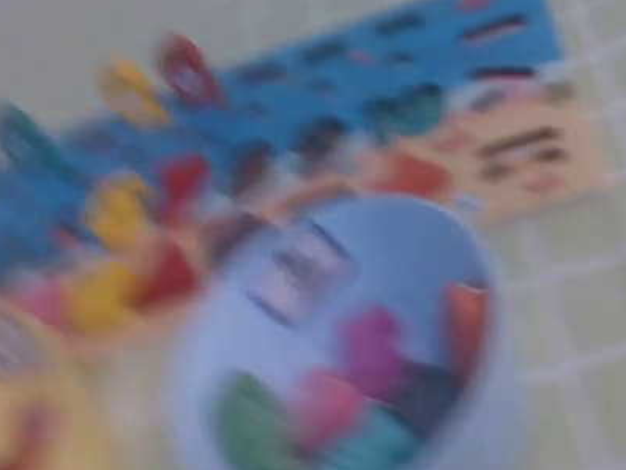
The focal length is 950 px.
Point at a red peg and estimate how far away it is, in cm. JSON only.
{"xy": [183, 65], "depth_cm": 52.5}
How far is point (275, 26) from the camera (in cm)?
57.2
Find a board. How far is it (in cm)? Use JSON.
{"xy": [98, 223], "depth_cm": 48.7}
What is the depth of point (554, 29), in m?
0.446
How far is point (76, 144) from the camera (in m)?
0.566
